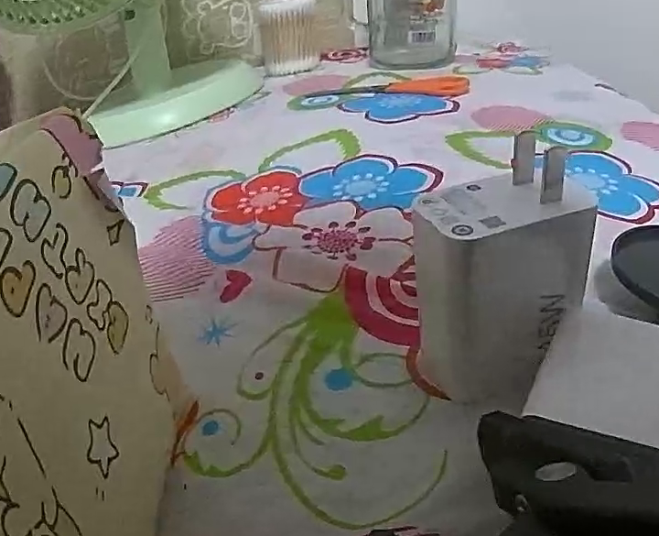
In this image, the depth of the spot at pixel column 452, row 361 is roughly 151mm.
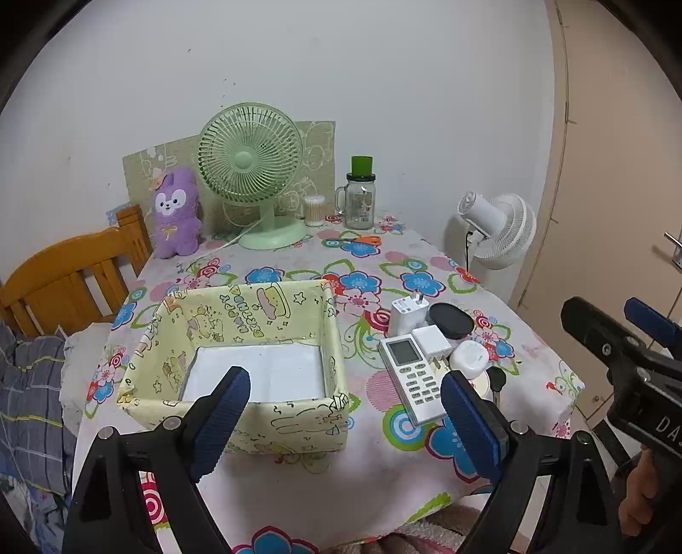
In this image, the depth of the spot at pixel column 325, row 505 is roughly 179mm.
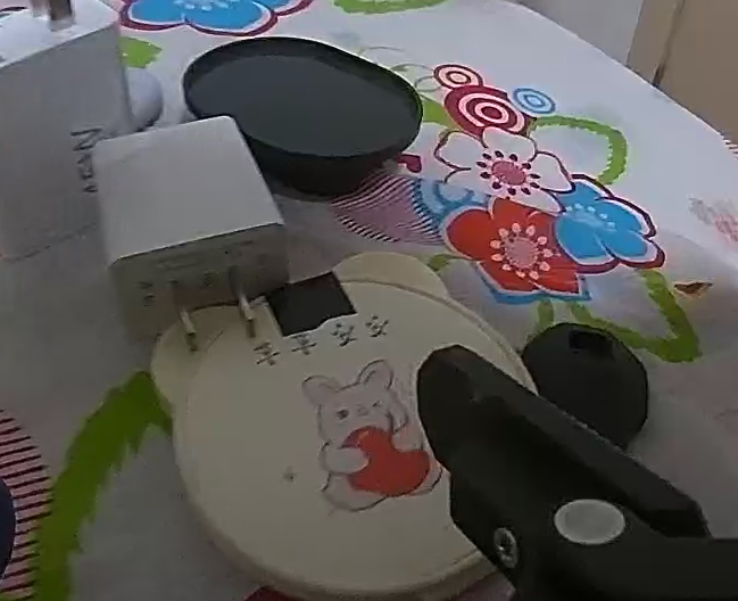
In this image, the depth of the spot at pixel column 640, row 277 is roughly 182mm.
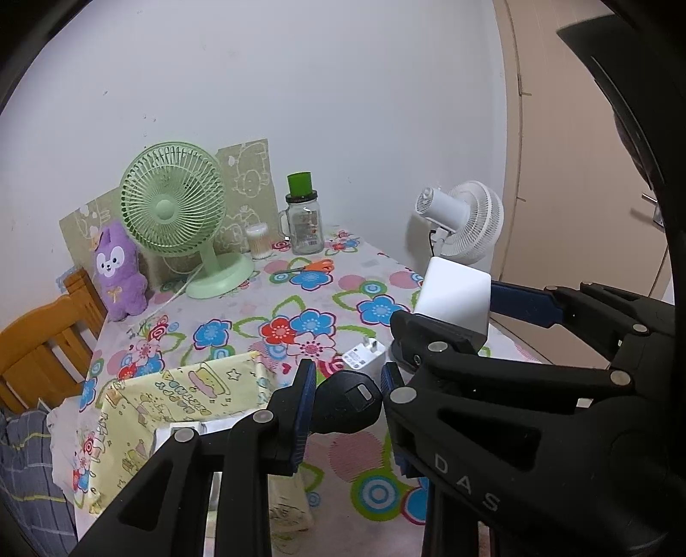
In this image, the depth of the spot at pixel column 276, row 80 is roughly 466mm.
